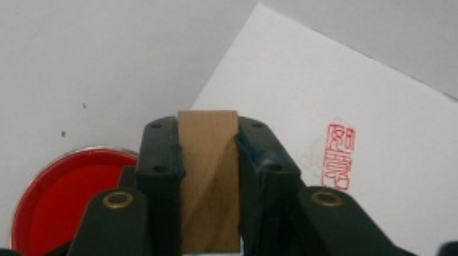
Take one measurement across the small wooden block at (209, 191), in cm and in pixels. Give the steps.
Physical span: about 4.1 cm
Opposite edges: (208, 110), (210, 251)
Span in the image = sqrt((210 - 208)^2 + (251 - 110)^2) = 141 px
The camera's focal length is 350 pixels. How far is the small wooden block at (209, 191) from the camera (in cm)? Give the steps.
Depth = focal length * physical span / span in the image = 350 * 4.1 / 141 = 10.2 cm
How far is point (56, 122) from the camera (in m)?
0.183
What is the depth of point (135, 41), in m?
0.191
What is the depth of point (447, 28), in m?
0.184
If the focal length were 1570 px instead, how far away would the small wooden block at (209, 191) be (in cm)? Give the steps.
Depth = focal length * physical span / span in the image = 1570 * 4.1 / 141 = 45.7 cm
